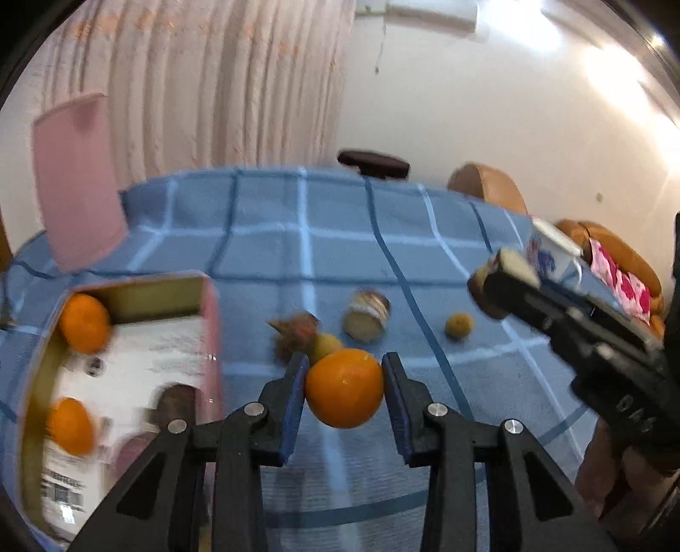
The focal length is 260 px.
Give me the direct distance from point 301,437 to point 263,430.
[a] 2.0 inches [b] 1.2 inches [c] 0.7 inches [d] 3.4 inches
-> d
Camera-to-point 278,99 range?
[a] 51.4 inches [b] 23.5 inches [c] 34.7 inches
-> a
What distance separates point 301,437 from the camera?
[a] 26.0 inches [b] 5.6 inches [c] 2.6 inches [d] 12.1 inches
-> b
